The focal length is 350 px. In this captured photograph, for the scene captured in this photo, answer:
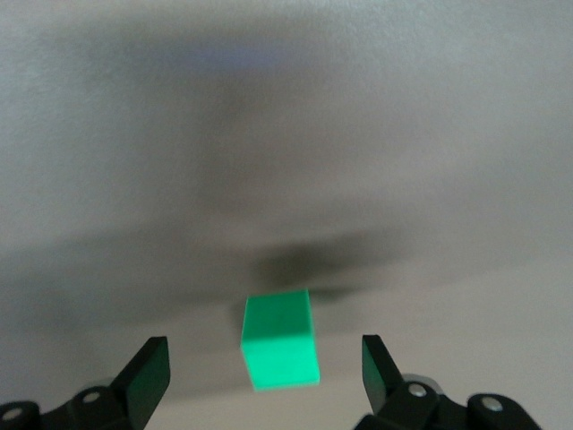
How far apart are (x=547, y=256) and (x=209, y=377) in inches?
8.66

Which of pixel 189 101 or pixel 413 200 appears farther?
pixel 413 200

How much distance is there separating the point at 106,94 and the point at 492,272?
21.8 cm

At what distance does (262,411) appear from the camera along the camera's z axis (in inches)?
9.87

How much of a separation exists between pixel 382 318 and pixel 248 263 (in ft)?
0.29

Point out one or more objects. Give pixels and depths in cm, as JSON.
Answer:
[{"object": "green cube", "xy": [280, 339], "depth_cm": 17.3}]

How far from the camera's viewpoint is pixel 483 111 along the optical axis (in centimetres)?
15.4

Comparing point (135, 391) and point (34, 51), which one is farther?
point (34, 51)

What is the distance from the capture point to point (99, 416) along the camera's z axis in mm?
95

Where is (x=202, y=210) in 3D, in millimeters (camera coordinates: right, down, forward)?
(-44, -3, 176)

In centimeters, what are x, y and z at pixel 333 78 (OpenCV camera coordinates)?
(1.9, -5.9, 14.7)

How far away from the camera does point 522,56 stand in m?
0.14

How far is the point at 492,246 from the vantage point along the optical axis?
18.8cm

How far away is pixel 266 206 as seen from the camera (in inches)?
6.88

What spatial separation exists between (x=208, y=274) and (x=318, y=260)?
0.06m

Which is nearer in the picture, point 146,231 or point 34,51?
point 34,51

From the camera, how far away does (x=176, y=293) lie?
7.87 inches

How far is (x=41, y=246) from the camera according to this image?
184 millimetres
